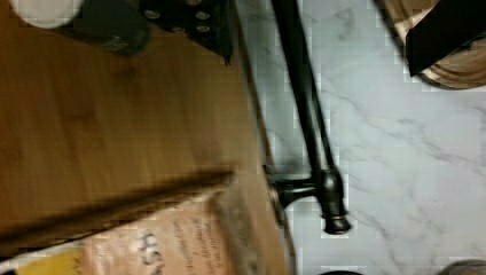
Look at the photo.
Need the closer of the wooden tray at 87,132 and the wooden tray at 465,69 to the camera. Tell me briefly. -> the wooden tray at 87,132
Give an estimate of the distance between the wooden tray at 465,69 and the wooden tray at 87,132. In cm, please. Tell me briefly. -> Looks like 34.9 cm.
